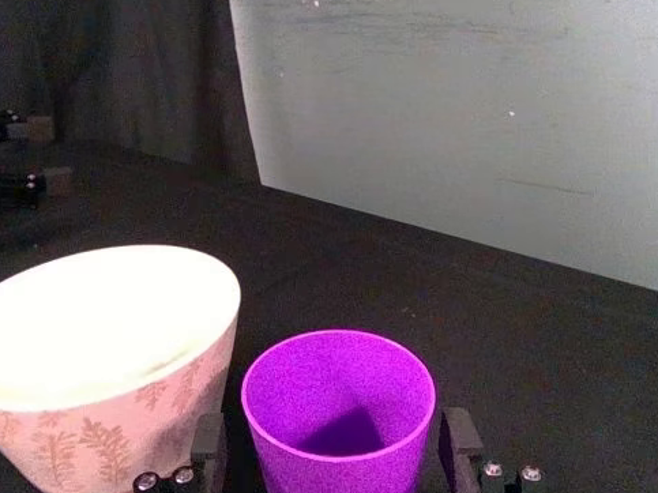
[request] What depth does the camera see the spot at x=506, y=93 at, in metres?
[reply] 0.686m
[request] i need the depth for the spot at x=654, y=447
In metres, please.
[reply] 0.265m
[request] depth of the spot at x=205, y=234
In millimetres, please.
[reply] 495mm
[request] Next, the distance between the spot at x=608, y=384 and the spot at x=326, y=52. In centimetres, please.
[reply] 67.0cm
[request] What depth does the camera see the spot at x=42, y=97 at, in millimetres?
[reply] 798mm
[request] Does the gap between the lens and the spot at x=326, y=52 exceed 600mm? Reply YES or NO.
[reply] YES
